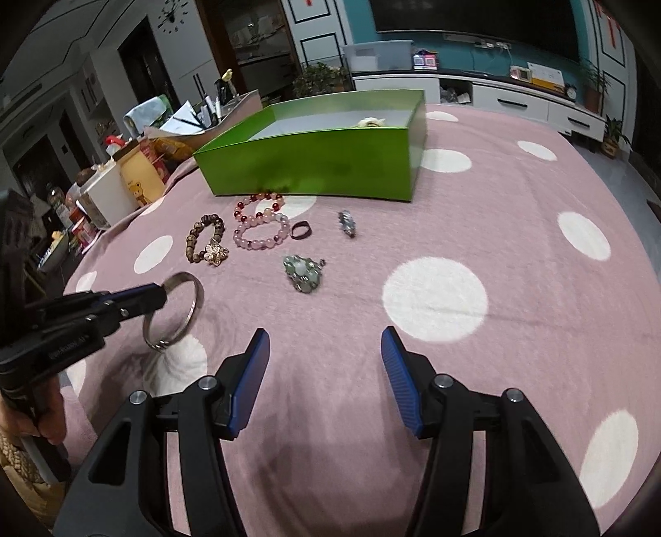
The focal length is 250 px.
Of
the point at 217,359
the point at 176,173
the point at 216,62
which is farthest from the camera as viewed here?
the point at 216,62

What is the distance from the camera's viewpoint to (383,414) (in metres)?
0.117

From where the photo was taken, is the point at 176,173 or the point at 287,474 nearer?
the point at 287,474

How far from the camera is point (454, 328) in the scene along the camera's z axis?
0.139 metres

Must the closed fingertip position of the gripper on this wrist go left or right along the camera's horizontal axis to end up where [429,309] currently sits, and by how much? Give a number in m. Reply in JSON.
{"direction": "right", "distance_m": 0.065}

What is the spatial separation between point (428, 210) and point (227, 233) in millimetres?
207

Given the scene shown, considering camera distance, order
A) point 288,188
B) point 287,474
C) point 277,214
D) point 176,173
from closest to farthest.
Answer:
point 287,474
point 277,214
point 288,188
point 176,173

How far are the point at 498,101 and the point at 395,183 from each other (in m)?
1.782

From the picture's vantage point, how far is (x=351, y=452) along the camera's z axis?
106 millimetres

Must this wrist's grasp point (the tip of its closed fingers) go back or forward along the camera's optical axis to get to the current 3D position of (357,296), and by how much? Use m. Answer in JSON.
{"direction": "forward", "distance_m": 0.043}

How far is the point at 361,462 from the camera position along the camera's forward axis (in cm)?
10.2

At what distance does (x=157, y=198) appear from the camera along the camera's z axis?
1.362ft

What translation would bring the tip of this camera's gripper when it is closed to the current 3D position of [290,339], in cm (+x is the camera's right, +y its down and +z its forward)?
(-2.5, 1.0, 3.2)

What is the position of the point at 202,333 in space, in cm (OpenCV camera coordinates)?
(-9.8, 5.1, 17.8)

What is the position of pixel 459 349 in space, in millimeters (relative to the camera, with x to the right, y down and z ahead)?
(78, 48, 130)

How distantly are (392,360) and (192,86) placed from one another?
3.298m

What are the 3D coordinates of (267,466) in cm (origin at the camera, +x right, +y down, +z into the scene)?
(-3.3, 11.0, 10.7)

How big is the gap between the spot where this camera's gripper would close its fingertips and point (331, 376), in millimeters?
28

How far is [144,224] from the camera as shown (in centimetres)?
35.2

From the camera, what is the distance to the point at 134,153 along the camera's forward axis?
346mm

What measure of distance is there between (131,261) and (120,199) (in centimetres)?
23.3

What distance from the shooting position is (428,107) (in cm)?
43.5

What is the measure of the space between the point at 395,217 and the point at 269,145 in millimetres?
146

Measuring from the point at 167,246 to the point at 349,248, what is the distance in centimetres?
23.6

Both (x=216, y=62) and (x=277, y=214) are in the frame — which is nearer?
(x=277, y=214)

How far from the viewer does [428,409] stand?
6.6 centimetres

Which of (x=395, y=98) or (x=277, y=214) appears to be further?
(x=395, y=98)
